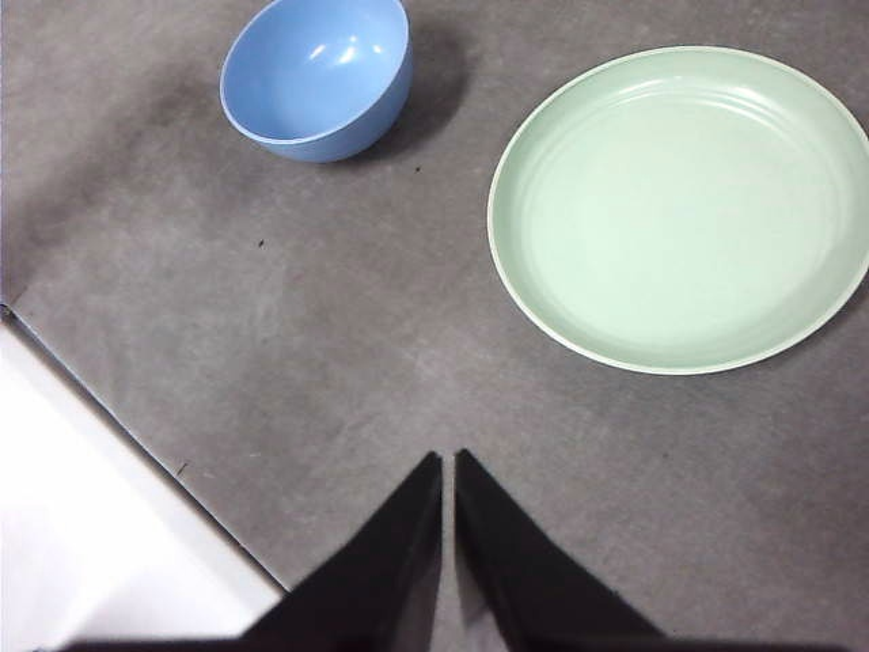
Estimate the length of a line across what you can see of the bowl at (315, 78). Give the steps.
Physical size ≈ 13.1 cm
Opposite edges: (220, 81), (409, 81)
Apparent size = 409 - 220 = 189 px
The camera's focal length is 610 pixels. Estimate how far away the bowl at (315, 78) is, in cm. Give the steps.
Distance = focal length * physical size / apparent size = 610 * 13.1 / 189 = 42.3 cm
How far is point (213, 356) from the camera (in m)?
0.409
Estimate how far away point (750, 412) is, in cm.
30.8
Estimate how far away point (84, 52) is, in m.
0.566
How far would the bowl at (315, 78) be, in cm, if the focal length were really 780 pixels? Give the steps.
Distance = focal length * physical size / apparent size = 780 * 13.1 / 189 = 54.1 cm
